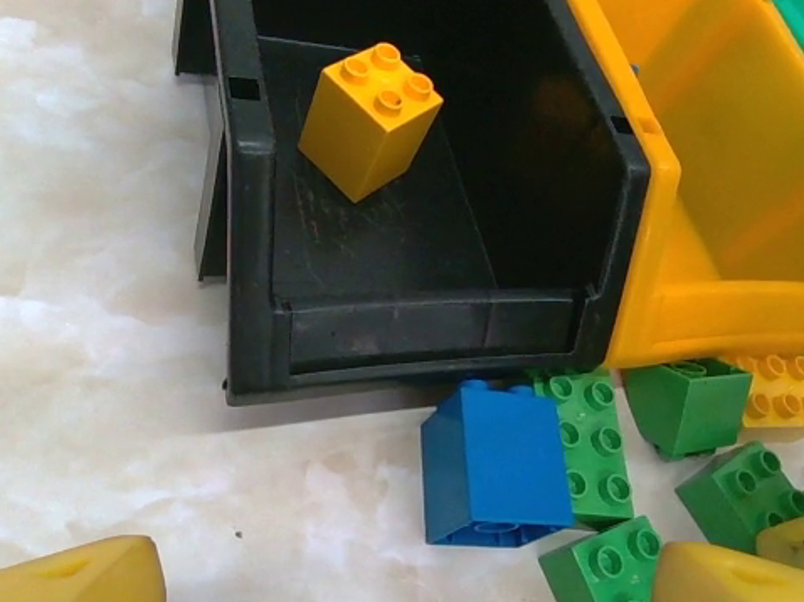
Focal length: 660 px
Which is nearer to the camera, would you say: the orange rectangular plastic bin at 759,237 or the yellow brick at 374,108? the yellow brick
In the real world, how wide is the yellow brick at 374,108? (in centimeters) 4.9 centimeters
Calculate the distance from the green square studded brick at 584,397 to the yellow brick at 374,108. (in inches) 4.7 inches
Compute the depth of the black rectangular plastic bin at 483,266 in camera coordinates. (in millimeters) 255 millimeters
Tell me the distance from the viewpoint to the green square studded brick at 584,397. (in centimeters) 22.0 centimeters
